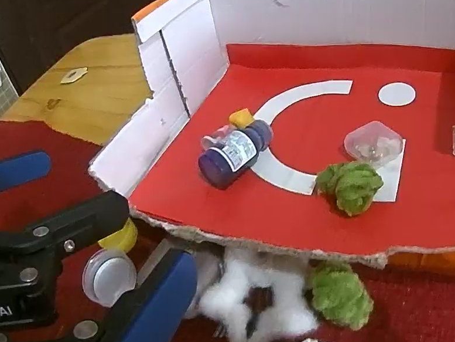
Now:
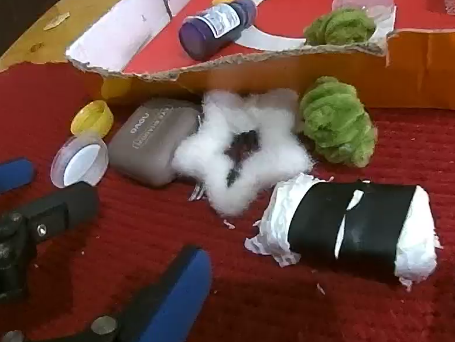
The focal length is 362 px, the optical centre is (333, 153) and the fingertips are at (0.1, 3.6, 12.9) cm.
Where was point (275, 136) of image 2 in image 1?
[287, 298]
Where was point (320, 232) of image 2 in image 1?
out of view
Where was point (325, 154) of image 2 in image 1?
[329, 320]
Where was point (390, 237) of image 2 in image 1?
out of view
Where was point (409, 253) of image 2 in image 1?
out of view
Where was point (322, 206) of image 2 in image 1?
out of view
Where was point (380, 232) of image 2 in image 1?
out of view
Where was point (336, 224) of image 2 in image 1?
out of view
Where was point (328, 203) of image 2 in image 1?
out of view
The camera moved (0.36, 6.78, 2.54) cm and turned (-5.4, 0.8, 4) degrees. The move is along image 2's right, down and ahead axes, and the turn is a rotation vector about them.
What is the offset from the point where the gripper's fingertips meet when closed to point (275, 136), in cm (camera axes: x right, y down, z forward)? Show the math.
Same point in image 1: (287, 298)
Lens distortion: too large to triangulate
Depth by eye: about 15.9 cm
Right of the camera = (x - centre x) * depth / focal length = (275 - 333) * 15.9 / 362 = -2.5 cm
Down from the camera = (y - centre y) * depth / focal length = (136 - 153) * 15.9 / 362 = -0.7 cm
From the fingertips = (right, down, depth) - fingertips = (-2.5, -0.7, 15.9) - (0.1, 3.6, 12.9) = (-2.6, -4.3, 3.0) cm
Between the fingers? no
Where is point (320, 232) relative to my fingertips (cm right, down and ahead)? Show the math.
Same point in image 1: out of view, so can't triangulate
Depth by eye: about 11.7 cm
Right of the camera = (x - centre x) * depth / focal length = (320 - 333) * 11.7 / 362 = -0.4 cm
Down from the camera = (y - centre y) * depth / focal length = (232 - 153) * 11.7 / 362 = 2.6 cm
From the fingertips = (right, down, depth) - fingertips = (-0.4, 2.6, 11.7) - (0.1, 3.6, 12.9) = (-0.5, -1.0, -1.2) cm
Between the fingers? maybe
